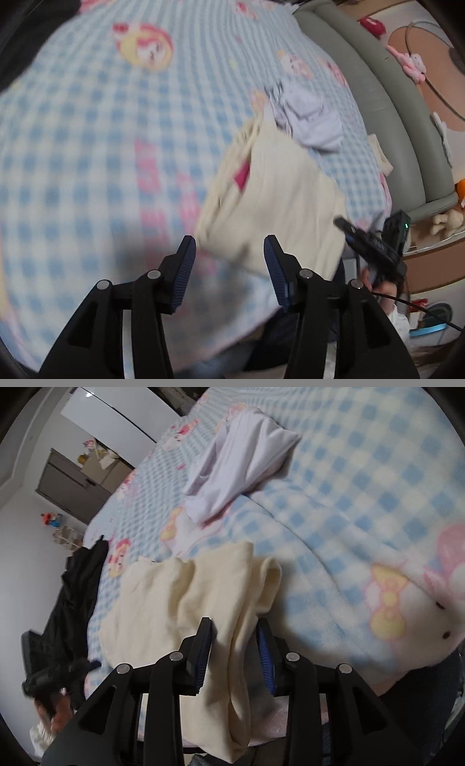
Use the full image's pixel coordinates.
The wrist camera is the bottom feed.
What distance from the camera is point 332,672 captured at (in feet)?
0.21

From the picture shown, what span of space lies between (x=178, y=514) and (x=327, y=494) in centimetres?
26.2

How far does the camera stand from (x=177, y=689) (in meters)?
0.06

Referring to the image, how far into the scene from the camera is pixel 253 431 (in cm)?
17.5

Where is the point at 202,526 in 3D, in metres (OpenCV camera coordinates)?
(-0.042, -0.077, 0.256)

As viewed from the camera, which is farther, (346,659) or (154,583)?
(154,583)

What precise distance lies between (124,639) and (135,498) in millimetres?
520

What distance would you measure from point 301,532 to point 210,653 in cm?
11.4

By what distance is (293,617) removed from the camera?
12.2cm

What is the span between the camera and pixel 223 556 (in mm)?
133

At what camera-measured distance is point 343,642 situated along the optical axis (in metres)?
0.10

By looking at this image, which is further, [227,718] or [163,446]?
[163,446]

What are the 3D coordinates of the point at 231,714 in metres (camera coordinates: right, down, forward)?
(0.000, 0.082, 0.087)

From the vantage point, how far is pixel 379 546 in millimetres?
91

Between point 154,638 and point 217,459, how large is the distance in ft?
0.83

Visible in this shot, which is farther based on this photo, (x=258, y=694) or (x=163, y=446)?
(x=163, y=446)

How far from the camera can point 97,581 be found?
512mm
